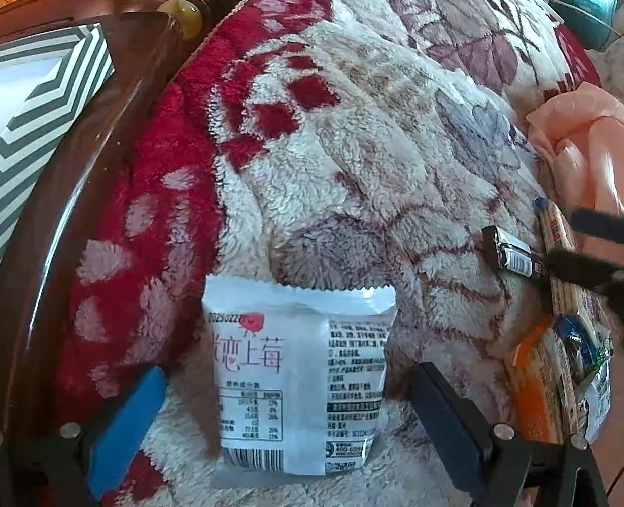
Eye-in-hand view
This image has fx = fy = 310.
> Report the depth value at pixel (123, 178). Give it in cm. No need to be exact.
It's about 13 cm away.
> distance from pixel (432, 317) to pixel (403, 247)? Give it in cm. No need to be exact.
Looks like 4 cm.
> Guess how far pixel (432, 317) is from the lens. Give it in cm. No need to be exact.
Somewhere near 13 cm.
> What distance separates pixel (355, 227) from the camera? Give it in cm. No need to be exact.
It's 14 cm away.
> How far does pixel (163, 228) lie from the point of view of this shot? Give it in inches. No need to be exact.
It's 5 in away.
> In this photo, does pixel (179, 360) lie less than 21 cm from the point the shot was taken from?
yes
